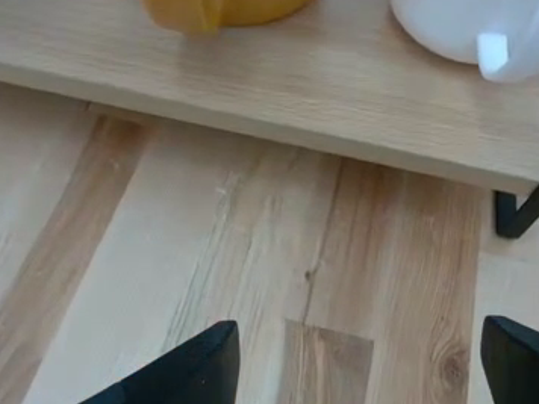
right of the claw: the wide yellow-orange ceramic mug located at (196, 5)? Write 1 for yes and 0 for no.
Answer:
0
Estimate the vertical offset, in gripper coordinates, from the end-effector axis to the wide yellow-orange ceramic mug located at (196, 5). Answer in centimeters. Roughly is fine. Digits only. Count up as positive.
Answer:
8
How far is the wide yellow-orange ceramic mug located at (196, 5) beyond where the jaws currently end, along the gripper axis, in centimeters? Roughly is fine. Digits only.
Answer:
11
